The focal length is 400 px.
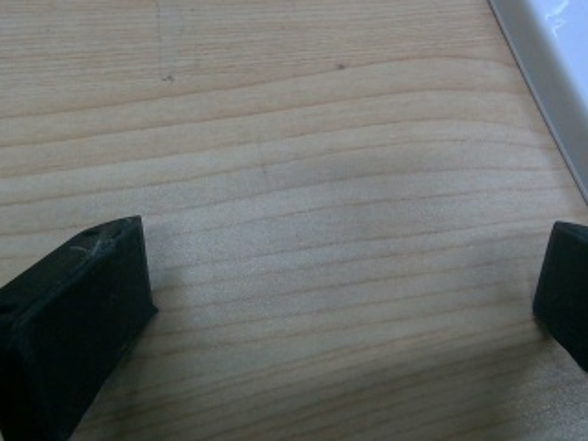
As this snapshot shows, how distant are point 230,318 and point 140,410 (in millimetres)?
27

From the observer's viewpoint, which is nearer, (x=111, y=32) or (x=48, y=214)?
(x=48, y=214)

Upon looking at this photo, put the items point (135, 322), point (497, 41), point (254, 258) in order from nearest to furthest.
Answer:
point (135, 322), point (254, 258), point (497, 41)

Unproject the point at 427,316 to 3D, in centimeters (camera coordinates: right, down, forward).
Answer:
(3.2, 2.3, 9.5)

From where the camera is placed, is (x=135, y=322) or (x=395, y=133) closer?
(x=135, y=322)

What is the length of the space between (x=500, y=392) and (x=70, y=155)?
127 mm

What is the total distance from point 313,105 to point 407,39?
43mm

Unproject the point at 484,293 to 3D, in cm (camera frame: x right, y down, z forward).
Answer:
(4.7, 1.8, 9.7)

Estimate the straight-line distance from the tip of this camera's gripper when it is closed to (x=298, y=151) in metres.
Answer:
0.030

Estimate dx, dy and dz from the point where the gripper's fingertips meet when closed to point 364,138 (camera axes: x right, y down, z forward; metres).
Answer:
(0.008, -0.032, 0.003)

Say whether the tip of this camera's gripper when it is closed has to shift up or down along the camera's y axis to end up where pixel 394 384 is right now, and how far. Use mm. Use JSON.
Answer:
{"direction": "down", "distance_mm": 29}

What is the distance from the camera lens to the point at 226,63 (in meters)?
0.130

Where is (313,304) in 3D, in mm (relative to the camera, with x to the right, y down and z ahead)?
(5, 20, 97)

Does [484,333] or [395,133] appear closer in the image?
[484,333]

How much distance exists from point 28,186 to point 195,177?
0.046 meters

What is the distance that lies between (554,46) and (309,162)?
8.3 cm

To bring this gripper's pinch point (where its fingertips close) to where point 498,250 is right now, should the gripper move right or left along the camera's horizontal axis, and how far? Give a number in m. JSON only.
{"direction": "right", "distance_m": 0.040}

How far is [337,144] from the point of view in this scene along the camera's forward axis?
116 millimetres

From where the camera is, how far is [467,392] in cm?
8.7

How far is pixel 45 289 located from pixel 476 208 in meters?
0.099

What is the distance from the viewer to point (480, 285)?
97 mm

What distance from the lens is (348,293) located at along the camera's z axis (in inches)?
3.84

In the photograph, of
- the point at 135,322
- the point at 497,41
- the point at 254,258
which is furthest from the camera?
the point at 497,41

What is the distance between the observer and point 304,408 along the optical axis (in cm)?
8.7

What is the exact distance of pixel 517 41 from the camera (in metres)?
0.128

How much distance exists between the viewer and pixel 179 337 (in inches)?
3.71

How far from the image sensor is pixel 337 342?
0.093m
